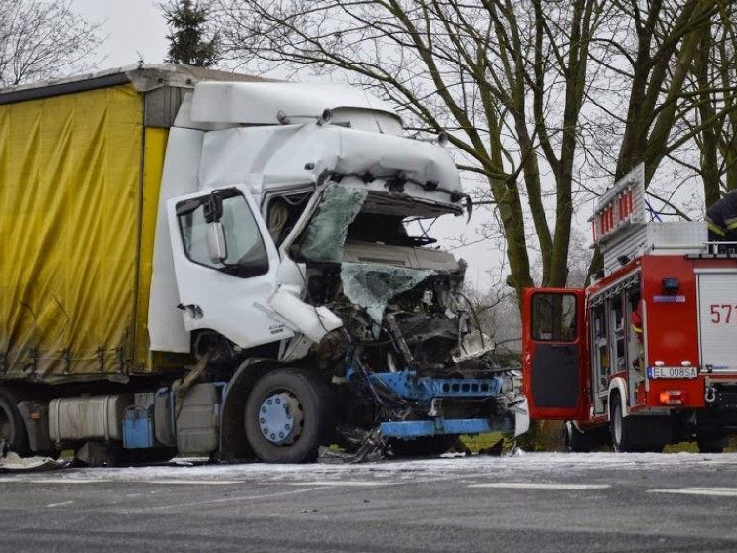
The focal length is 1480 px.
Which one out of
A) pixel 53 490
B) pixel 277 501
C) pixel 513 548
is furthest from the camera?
pixel 53 490

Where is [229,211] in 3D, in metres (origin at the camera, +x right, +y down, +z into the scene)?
(-1.29, -0.60, 13.80)

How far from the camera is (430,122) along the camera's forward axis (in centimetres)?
2283

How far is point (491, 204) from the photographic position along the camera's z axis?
23.0 m

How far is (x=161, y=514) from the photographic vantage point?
799 cm

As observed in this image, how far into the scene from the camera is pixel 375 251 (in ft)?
46.0

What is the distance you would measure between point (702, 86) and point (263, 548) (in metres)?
18.5

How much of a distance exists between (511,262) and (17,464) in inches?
441

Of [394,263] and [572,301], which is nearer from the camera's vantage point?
[394,263]

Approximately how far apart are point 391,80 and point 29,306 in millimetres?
9155

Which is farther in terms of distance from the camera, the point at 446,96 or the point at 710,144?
the point at 710,144

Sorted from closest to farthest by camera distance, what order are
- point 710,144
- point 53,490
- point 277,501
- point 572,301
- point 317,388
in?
point 277,501 < point 53,490 < point 317,388 < point 572,301 < point 710,144

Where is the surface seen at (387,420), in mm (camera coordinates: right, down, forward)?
(164, 1274, 13136)

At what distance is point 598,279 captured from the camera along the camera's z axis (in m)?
18.8

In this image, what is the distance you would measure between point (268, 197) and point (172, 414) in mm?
2348

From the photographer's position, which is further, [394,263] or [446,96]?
[446,96]

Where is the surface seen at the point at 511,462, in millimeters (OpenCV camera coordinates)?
(1155, 1497, 11960)

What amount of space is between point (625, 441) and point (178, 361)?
5.56 m

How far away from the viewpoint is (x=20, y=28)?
34467mm

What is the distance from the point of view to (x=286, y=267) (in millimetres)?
13281

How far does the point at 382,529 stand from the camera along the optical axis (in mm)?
6845

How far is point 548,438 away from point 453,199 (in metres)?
8.73

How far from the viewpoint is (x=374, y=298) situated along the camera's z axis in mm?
13322
